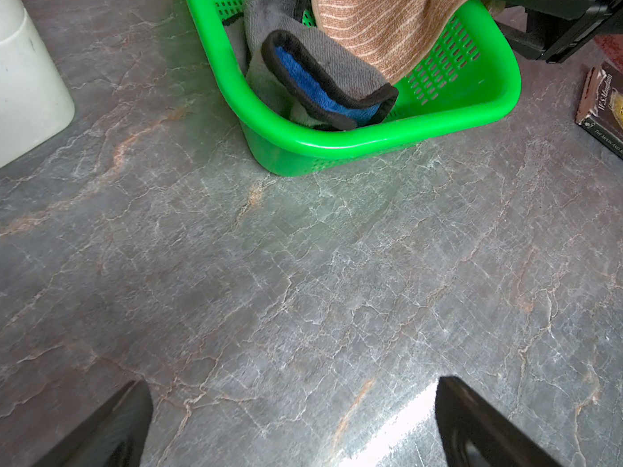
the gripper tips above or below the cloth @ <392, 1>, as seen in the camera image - Below.
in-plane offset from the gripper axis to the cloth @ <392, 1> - Right 10.5 cm / up 14.1 cm.
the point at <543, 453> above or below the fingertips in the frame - Below.
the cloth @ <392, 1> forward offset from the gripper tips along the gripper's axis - 32.1 cm.
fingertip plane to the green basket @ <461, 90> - 25.2 cm.
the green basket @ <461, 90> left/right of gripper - Right.
